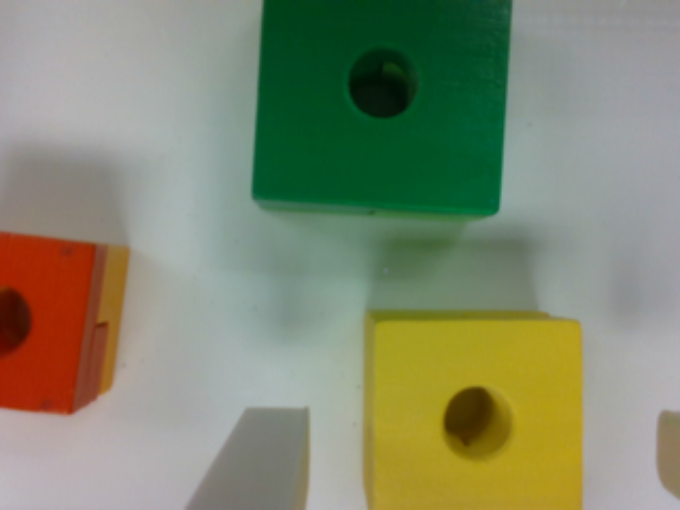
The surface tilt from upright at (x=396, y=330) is 86 degrees.
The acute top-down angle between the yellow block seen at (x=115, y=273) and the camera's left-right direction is 83 degrees.
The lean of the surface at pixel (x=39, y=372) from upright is 88 degrees.
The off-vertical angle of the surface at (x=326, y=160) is 88 degrees.
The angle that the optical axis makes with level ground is 87 degrees.
